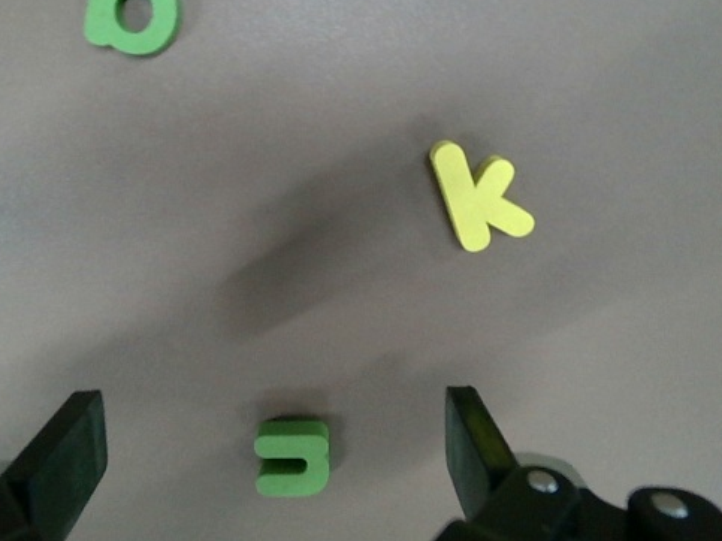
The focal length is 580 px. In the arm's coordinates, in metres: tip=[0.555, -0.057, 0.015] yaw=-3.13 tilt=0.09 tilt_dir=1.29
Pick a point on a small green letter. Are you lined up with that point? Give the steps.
Small green letter: pixel (293, 455)
Spot straight below the gripper: (281, 358)
Gap right in the image ≈ 0.004 m
Gap up in the image ≈ -0.030 m
Image right, in the arm's axes = (cos(yaw), sin(yaw)) = (cos(-3.13), sin(-3.13)) = (-1.000, -0.012)
Image up, in the arm's axes = (-sin(yaw), cos(yaw)) = (0.012, -1.000)
Move = gap right · image right + gap up · image up = 0.004 · (-1.000, -0.012) + (-0.030) · (0.012, -1.000) = (-0.004, 0.030) m
Target = tip + move = (0.555, -0.057) + (-0.004, 0.030) = (0.551, -0.027) m
Distance to move = √((-0.004)² + 0.030²) = 0.030 m
Lined up (within 0.02 m)? 0.030 ≥ 0.02, so no
